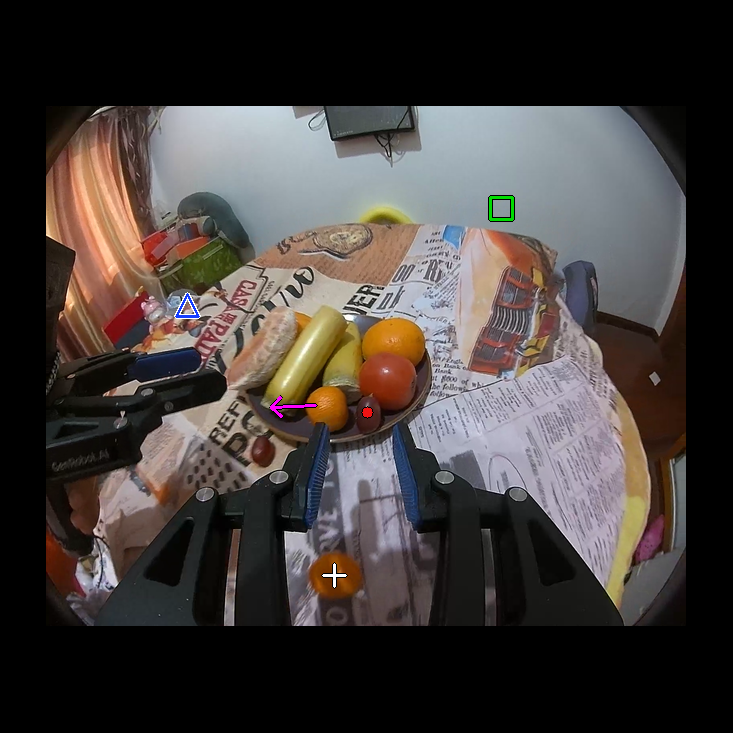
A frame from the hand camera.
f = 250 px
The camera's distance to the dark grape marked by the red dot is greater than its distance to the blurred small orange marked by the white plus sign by 69 millimeters.
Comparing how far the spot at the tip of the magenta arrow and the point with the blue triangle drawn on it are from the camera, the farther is the point with the blue triangle drawn on it.
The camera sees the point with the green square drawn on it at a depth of 861 millimeters.
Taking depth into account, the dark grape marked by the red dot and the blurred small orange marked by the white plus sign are 121 millimeters apart.
